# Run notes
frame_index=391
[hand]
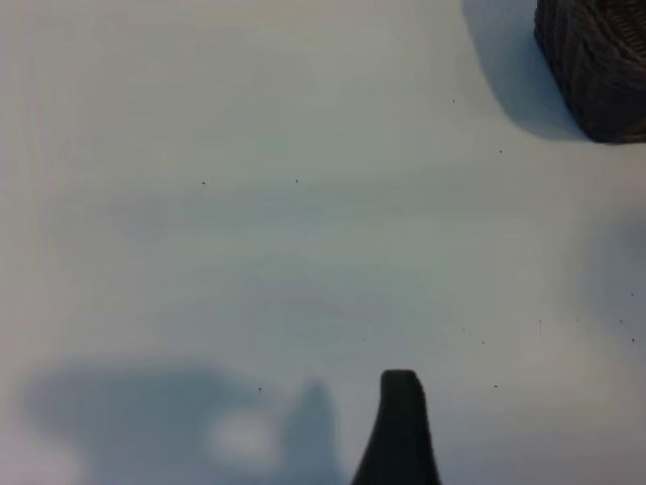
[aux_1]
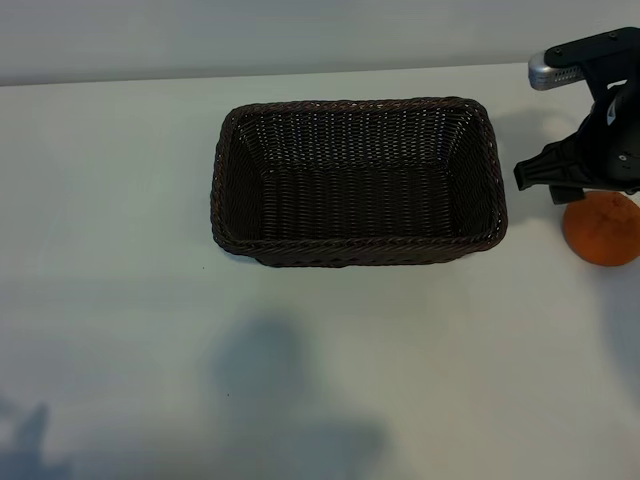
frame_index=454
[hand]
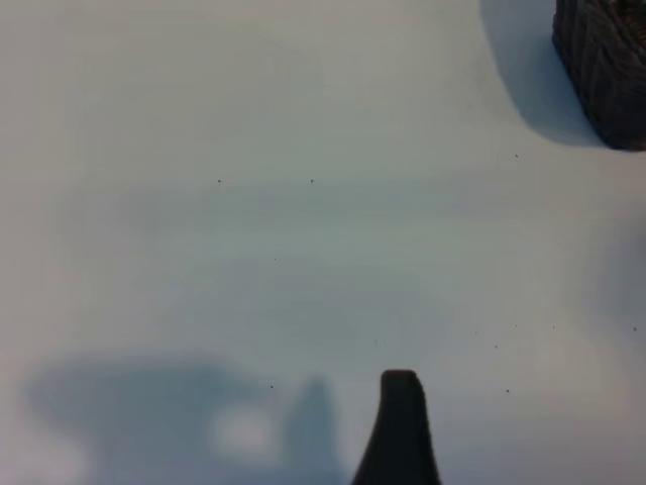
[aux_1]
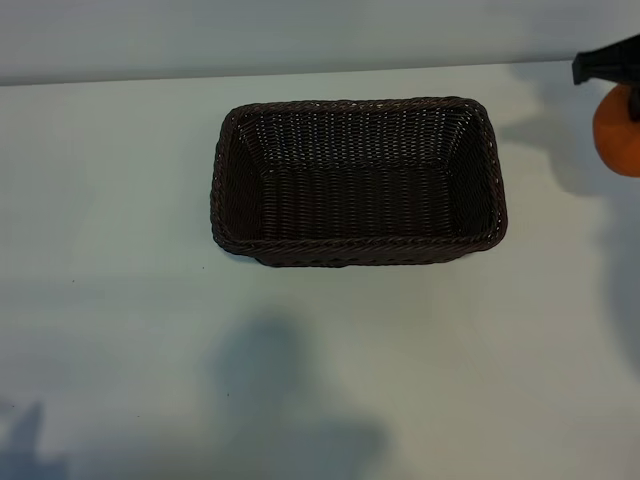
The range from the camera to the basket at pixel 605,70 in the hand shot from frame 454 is thirty-two centimetres.
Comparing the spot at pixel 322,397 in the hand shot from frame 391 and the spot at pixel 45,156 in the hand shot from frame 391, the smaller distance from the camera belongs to the spot at pixel 322,397 in the hand shot from frame 391.
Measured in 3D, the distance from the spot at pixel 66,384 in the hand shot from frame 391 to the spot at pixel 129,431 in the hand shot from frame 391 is four centimetres.
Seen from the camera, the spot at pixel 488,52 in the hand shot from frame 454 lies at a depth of thirty-eight centimetres.
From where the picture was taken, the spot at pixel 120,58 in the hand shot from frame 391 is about thirty-six centimetres away.
